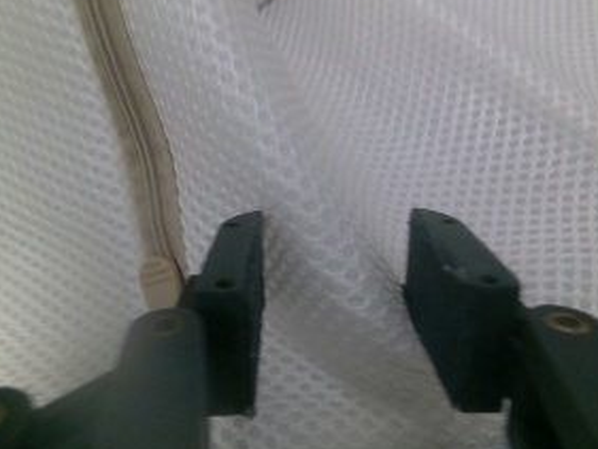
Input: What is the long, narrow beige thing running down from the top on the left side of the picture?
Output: It is a zipper with a pull tab at its lower end.
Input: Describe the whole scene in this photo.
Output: White mesh fabric with a honeycomb-like pattern and some soft folds fills the view. A beige zipper runs down the left side, ending in a pull tab. Two dark gripper fingers reach in from the lower left and lower right, open and apart from each other.
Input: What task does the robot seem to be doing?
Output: It seems to be handling a white mesh item, perhaps to work its zipper or grasp the cloth, though the exact aim isn't clear.
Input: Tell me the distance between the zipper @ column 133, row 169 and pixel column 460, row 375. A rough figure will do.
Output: 9 centimeters
